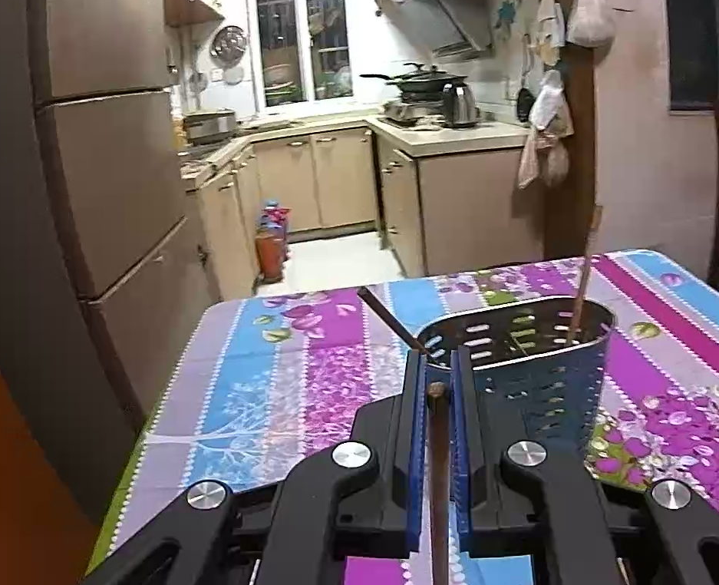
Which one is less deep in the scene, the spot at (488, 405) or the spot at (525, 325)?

spot at (488, 405)

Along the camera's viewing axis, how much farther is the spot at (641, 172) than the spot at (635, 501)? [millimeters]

1412

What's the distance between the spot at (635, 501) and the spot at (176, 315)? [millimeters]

1152

